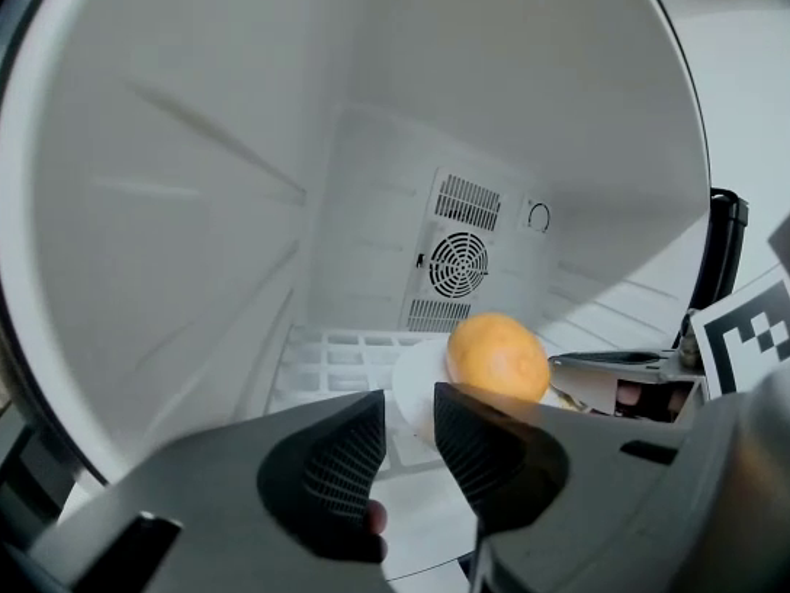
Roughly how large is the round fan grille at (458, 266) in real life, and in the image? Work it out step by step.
True span ≈ 7.8 cm
Edges: (458, 233), (458, 297)
Span in pixels = 297 − 233 = 64 px
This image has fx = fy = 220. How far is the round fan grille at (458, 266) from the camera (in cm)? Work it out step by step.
Distance = focal length × true span / span in pixels = 220 × 7.8 / 64 = 26.8 cm
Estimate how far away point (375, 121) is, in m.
0.183
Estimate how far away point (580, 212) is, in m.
0.270
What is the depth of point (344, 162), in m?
0.188
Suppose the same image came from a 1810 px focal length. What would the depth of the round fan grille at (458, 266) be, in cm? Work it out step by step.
Distance = focal length × true span / span in pixels = 1810 × 7.8 / 64 = 220.6 cm
